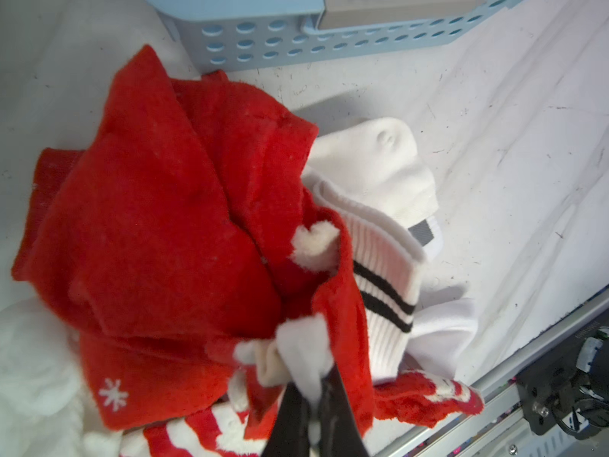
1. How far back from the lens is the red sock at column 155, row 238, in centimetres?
Close to 8.9cm.
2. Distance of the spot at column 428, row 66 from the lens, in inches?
The depth is 7.7in.
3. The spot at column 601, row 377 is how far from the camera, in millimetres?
Its depth is about 237mm.
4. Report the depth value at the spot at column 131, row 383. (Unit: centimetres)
Roughly 10.8cm.
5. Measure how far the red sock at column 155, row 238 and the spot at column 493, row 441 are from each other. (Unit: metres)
About 0.363m.
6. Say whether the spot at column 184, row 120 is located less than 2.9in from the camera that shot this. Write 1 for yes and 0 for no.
0
